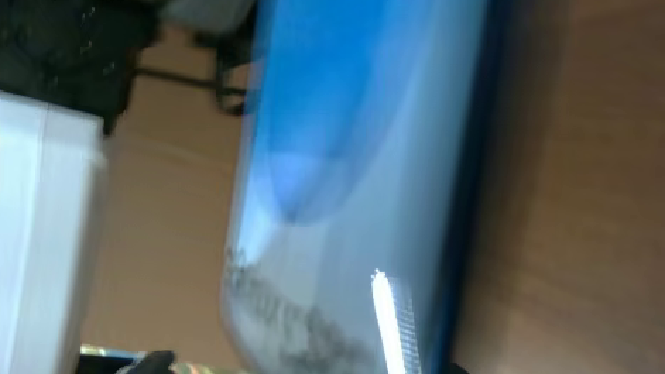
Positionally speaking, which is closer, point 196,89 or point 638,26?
point 638,26

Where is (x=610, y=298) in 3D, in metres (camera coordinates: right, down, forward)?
(0.206, 0.083, 0.349)

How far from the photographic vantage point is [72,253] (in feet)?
0.801

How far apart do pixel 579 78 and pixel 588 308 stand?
8.24 inches

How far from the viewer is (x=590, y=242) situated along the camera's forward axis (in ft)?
1.237

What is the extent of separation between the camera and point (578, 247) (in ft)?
1.266

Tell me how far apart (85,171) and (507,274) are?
1.231 ft

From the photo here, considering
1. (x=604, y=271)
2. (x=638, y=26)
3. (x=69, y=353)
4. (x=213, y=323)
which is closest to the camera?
(x=69, y=353)

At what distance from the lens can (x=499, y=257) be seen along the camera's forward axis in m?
0.461

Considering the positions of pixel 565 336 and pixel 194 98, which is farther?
pixel 194 98

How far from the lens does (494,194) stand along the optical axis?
494mm

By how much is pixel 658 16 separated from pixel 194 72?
660mm

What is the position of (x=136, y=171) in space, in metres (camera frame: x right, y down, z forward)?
(-0.348, -0.027, 0.792)

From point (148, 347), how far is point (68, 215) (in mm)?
691

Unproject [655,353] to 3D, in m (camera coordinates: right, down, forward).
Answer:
(0.214, 0.111, 0.310)

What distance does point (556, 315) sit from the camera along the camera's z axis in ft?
1.259

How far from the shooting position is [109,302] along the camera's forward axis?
0.800 metres

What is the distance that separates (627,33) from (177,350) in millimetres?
834

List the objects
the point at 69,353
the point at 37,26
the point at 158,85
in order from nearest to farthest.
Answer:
the point at 37,26 → the point at 69,353 → the point at 158,85

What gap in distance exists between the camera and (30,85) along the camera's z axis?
7.54 inches

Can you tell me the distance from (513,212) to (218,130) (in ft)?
1.805

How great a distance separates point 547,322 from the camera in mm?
390
